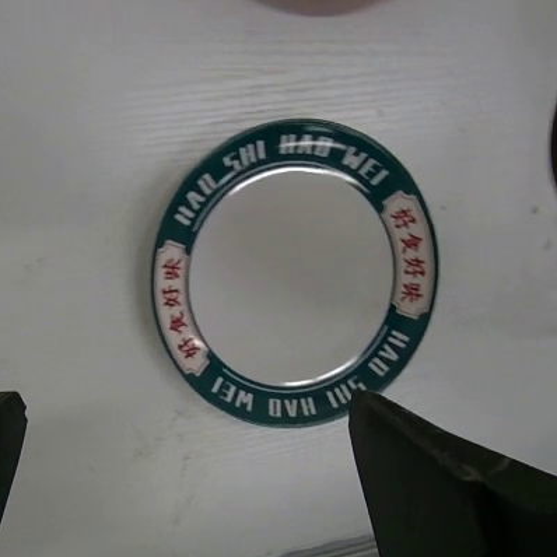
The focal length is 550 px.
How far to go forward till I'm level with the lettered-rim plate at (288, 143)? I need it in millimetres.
approx. 199 millimetres
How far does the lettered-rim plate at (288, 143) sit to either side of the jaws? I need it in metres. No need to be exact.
0.05 metres to the right
